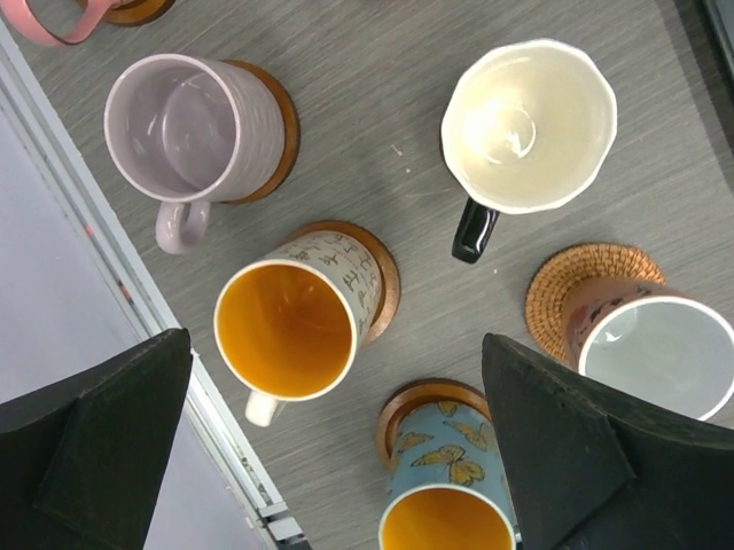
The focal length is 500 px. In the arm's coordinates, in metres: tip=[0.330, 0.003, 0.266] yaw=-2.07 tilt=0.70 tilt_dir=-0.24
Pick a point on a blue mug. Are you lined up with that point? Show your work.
Blue mug: pixel (449, 510)
Spot straight below the gripper: (406, 237)
Offset right in the image ≈ 0.042 m
Offset up in the image ≈ -0.187 m
Image right, in the arm's axes = (cos(yaw), sin(yaw)) = (cos(-2.07), sin(-2.07)) = (-0.479, -0.878)
Image up, in the arm's axes = (-sin(yaw), cos(yaw)) = (0.878, -0.479)
Move = offset right × image right + offset up × image up = 0.042 × (-0.479, -0.878) + (-0.187) × (0.878, -0.479) = (-0.184, 0.053) m
New position = tip + move = (0.330, 0.003) + (-0.184, 0.053) = (0.146, 0.056) m
Length of the move = √((-0.184)² + 0.053²) = 0.191 m
Lined up (within 0.02 m)? 0.191 ≥ 0.02, so no
